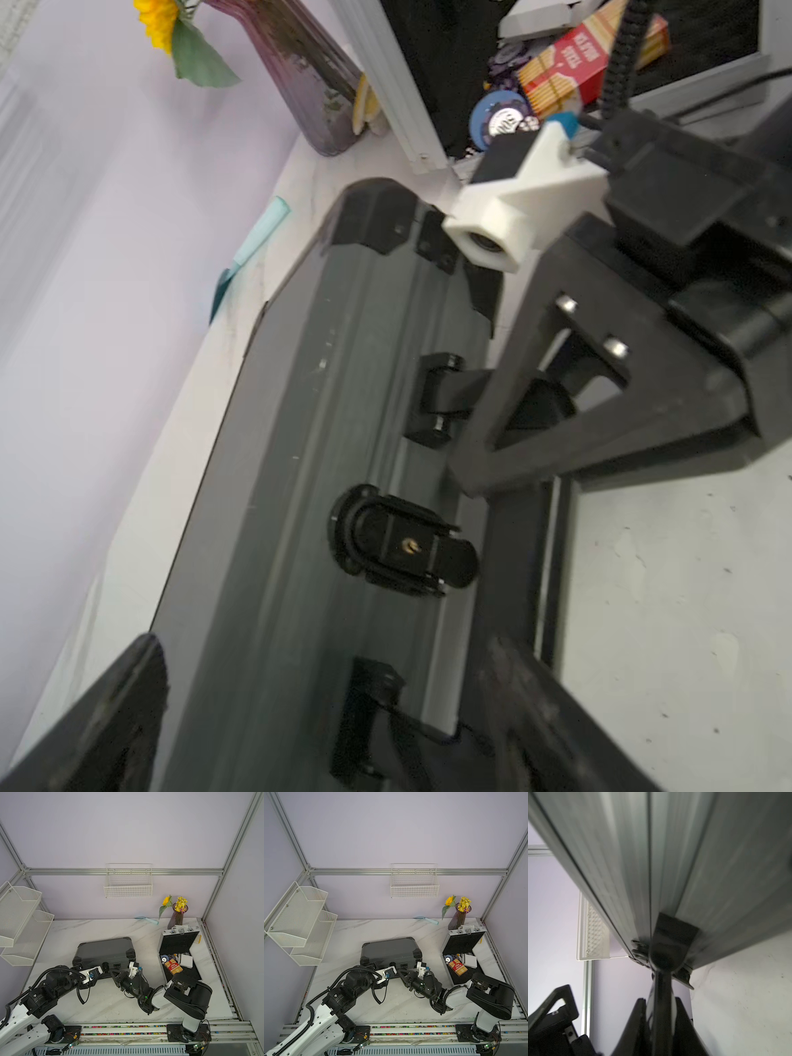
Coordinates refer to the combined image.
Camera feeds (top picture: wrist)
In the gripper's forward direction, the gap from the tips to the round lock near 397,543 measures 0.068 m.
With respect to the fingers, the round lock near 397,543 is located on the right.
